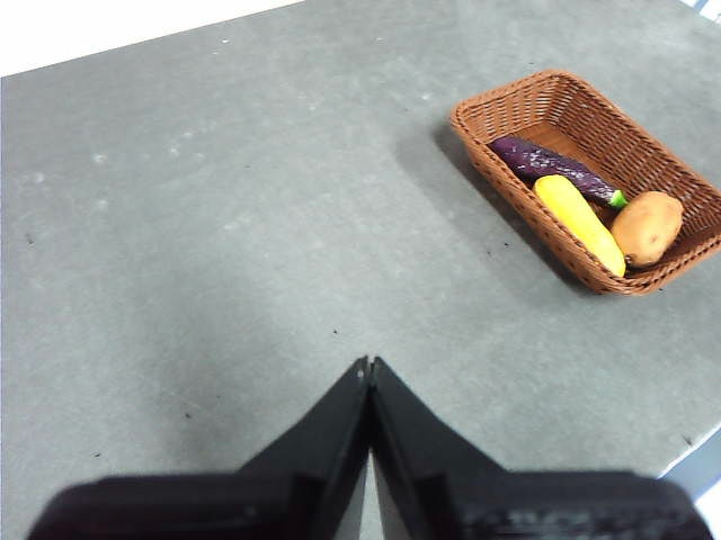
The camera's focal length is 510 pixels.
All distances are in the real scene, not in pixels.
d(the spot at pixel x=268, y=209, the spot at pixel x=495, y=385) - 30 cm
tan potato position in the image - x=648, y=225
woven basket position in the image - x=513, y=107
yellow oblong vegetable (x, y) - x=577, y=219
